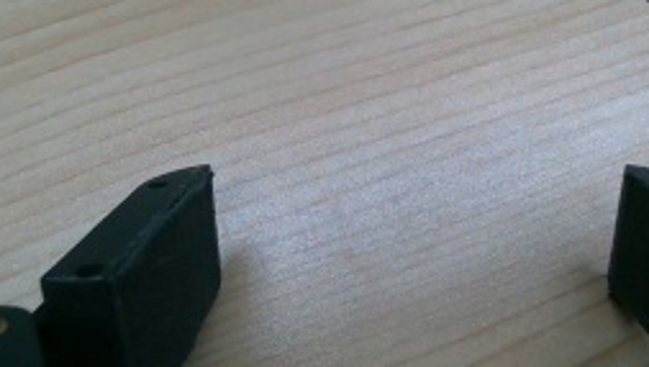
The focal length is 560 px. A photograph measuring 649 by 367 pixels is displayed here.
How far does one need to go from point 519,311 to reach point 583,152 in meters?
0.04

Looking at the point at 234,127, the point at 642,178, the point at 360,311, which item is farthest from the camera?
the point at 234,127

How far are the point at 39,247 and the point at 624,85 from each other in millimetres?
129

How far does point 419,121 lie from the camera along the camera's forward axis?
12.1 centimetres

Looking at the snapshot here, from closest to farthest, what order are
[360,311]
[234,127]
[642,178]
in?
[642,178] → [360,311] → [234,127]

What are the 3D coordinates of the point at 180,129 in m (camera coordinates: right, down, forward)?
(-0.031, -0.012, 0.124)

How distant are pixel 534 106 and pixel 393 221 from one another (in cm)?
4.3

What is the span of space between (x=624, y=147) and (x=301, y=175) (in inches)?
2.72

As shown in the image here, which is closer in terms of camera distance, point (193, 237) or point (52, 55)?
point (193, 237)

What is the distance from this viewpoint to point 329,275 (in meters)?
0.11

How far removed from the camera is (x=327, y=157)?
11.8 cm

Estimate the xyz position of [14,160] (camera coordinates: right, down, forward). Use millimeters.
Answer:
(-66, -5, 123)

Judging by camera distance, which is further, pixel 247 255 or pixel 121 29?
pixel 121 29

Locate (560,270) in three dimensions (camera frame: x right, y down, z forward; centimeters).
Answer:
(4.5, 1.7, 10.3)

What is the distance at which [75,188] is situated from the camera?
118mm

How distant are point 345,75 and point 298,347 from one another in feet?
0.20

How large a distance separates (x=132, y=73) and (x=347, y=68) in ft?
0.16

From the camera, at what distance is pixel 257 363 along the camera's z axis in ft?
0.33

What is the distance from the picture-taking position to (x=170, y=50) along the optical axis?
0.14 metres

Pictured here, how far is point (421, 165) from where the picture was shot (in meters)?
0.12

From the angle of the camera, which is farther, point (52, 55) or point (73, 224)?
point (52, 55)

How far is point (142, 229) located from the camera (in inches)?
2.88

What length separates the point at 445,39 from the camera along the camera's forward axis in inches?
5.16
